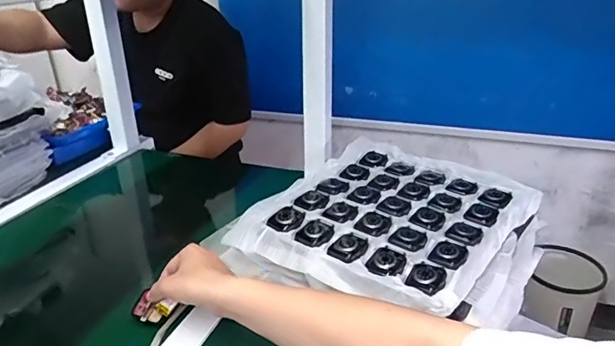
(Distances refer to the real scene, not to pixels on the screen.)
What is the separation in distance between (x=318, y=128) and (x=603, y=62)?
0.469 meters

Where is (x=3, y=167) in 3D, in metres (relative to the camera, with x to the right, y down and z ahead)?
(-0.514, -0.010, 0.817)

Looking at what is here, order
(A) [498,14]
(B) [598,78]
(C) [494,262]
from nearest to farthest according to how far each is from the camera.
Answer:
(C) [494,262] < (A) [498,14] < (B) [598,78]

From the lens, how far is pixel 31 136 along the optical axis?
0.859 m

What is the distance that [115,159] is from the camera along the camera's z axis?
0.962m

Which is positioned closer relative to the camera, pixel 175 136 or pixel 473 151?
pixel 473 151

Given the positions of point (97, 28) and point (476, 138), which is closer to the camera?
point (97, 28)

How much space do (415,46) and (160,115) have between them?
2.349 ft

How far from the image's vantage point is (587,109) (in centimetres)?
95.2

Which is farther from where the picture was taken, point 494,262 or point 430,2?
point 430,2

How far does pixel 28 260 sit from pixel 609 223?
1.275 m

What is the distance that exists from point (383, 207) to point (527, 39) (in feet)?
1.280

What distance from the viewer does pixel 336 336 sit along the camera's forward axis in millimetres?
415

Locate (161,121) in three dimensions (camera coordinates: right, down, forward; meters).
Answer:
(-0.397, -0.140, 1.313)

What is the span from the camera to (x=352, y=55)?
111.0cm

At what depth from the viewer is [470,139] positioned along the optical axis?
117.1cm

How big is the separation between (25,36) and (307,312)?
0.960m

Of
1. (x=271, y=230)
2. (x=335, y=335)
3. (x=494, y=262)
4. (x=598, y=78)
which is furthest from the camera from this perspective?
(x=598, y=78)

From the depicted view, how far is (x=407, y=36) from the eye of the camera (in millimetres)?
914

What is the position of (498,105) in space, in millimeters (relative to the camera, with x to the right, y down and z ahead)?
(412, -144, 1041)

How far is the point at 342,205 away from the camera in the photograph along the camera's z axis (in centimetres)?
62.1

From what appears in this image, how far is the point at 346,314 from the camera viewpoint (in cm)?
42.2

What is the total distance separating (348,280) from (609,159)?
85.5 centimetres
